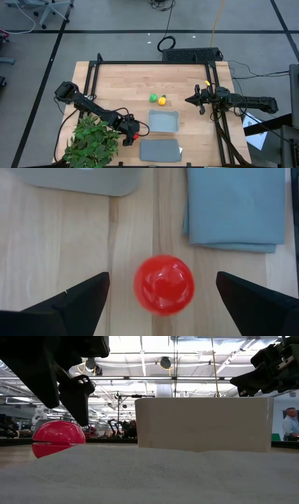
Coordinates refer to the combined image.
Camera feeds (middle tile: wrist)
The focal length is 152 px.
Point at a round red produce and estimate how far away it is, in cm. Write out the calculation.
Pixel: (163, 283)
Opposite edges: (150, 257), (177, 312)
Size in the image = √((177 − 150)² + (312 − 257)²) = 61 px
Actual size ≈ 5.3 cm
Distance from the camera = focal length × actual size ÷ size in the image = 152 × 5.3 ÷ 61 = 13.2 cm
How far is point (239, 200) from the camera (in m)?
0.17
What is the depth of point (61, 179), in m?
0.14
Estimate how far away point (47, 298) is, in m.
0.14
